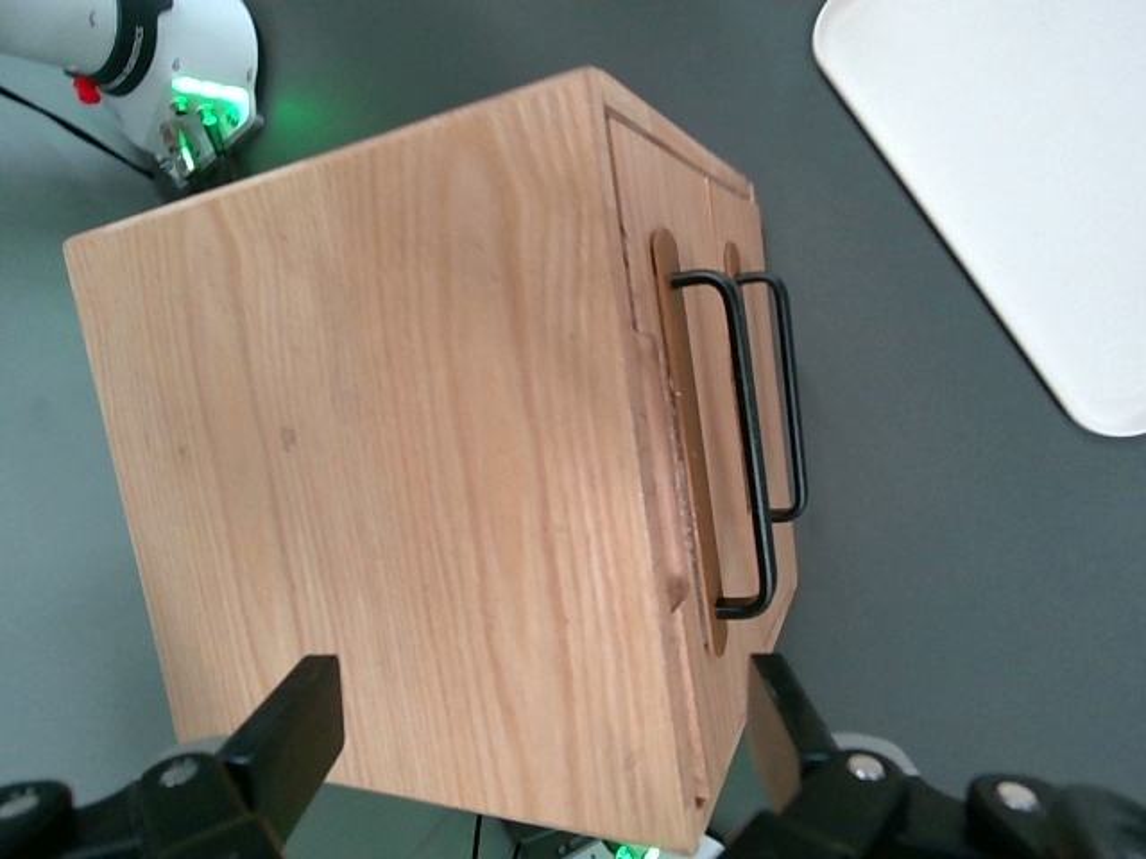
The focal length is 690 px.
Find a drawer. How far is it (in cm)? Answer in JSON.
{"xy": [403, 437], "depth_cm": 32.8}
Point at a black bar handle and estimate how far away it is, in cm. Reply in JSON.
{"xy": [729, 607], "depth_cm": 33.2}
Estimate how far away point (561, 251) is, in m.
0.276
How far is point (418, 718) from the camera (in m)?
0.357
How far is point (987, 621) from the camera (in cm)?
53.5
